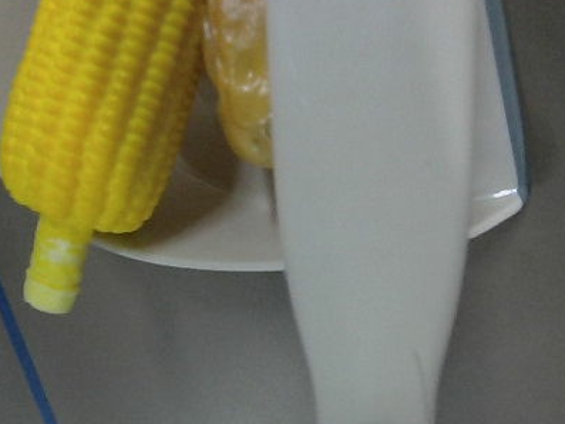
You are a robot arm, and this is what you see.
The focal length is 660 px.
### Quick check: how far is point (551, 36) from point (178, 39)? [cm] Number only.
10.6

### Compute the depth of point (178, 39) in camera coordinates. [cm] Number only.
18.4

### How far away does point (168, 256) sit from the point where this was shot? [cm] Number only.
20.3

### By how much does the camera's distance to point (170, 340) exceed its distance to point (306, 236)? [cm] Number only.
17.8

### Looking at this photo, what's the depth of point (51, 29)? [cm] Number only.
18.2

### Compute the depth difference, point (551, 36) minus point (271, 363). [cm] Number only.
-7.8

